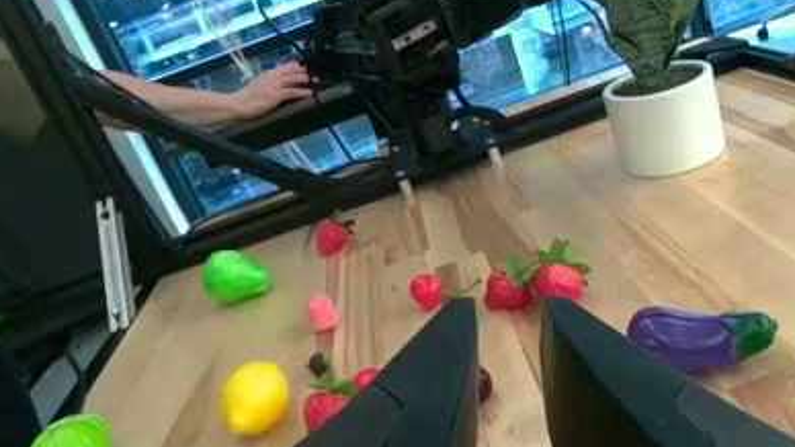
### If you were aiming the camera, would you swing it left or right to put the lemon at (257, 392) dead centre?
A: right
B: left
B

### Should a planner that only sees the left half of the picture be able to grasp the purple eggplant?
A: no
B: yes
A

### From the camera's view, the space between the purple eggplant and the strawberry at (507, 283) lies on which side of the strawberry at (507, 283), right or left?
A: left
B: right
B

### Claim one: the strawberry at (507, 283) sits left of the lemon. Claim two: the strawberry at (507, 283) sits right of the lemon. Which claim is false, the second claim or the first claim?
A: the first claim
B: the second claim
A

